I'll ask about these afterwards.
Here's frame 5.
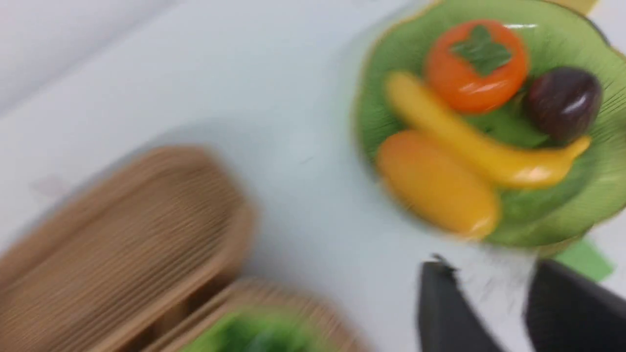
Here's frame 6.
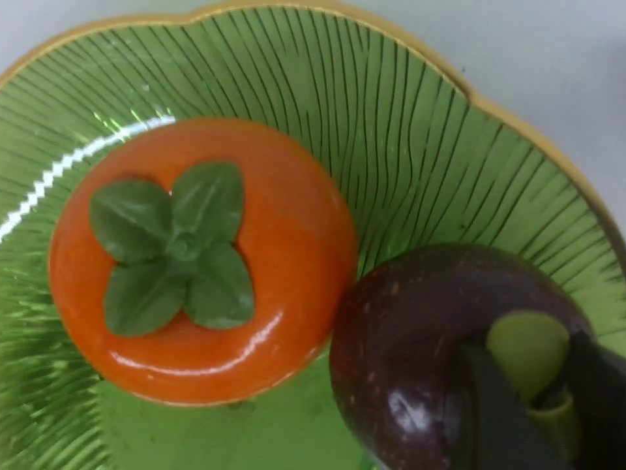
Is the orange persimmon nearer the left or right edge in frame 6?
left
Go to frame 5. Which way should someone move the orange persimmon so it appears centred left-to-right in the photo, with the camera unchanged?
left
